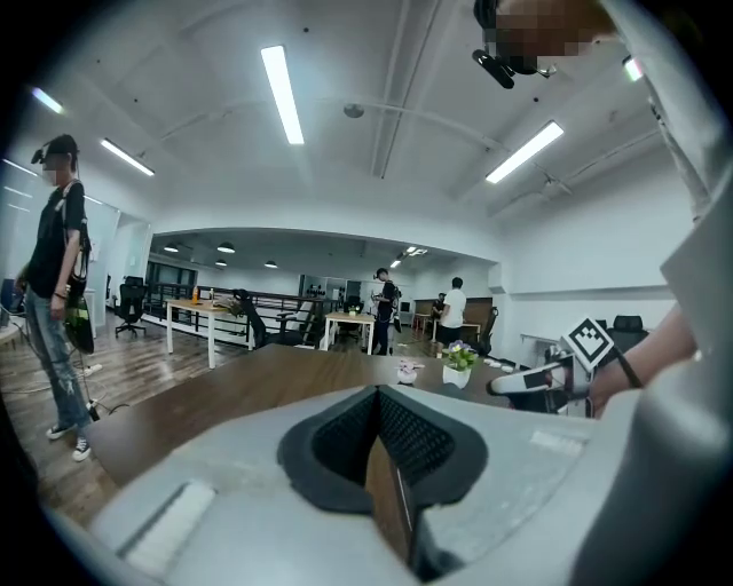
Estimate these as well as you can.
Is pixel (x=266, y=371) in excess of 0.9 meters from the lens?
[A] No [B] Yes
[A] No
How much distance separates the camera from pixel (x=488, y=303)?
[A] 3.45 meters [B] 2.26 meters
[A] 3.45 meters
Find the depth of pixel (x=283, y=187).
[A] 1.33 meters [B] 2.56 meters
[B] 2.56 meters
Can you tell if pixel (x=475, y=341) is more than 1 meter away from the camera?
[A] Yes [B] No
[A] Yes
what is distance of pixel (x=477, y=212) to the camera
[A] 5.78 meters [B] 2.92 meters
[B] 2.92 meters
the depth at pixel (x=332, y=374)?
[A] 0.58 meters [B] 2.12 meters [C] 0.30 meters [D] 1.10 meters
[A] 0.58 meters
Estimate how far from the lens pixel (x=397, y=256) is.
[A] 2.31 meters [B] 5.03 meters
[B] 5.03 meters
